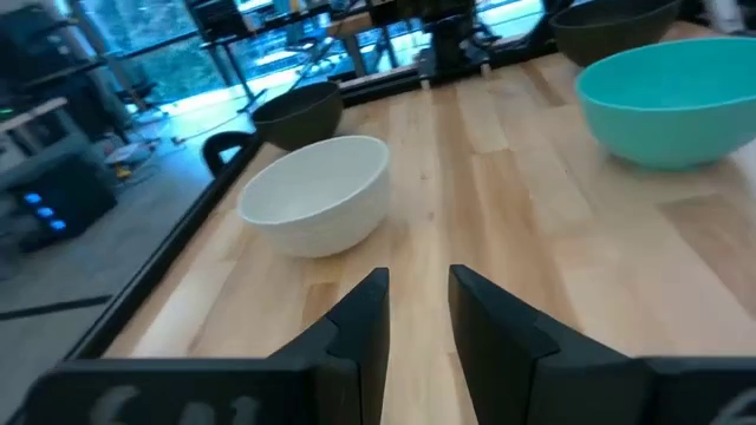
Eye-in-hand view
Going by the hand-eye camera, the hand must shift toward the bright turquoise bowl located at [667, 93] up.
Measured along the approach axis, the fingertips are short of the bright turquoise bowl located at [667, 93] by eleven inches.
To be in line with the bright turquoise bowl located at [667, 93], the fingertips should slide ten inches right.
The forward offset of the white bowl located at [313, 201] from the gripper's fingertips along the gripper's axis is twelve inches.
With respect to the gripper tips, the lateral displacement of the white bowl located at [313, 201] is three inches left.
